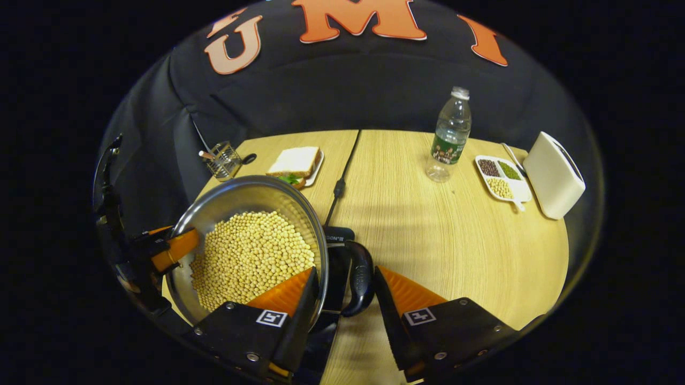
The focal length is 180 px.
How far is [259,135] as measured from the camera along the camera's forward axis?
0.661 m

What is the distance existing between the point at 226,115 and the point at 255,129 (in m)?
0.168

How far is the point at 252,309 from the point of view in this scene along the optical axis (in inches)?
2.80

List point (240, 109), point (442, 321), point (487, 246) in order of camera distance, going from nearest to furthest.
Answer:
1. point (442, 321)
2. point (487, 246)
3. point (240, 109)

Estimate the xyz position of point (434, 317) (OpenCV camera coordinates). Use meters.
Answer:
(0.047, 0.060, 0.060)

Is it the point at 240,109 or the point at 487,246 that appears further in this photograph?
the point at 240,109

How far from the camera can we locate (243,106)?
1.719ft

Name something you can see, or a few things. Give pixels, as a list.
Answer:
- flat black induction cooktop (334, 267)
- light wooden counter (455, 235)

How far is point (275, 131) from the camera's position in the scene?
647mm

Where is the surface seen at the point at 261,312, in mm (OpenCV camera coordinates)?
(-40, 61, 70)

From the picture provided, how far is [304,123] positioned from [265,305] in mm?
687

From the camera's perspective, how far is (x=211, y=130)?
0.593m

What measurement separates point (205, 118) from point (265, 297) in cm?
89.4

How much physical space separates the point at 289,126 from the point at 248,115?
198 millimetres

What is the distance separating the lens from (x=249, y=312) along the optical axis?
68 mm

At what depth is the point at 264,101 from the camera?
0.522 metres

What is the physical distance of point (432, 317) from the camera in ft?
0.200
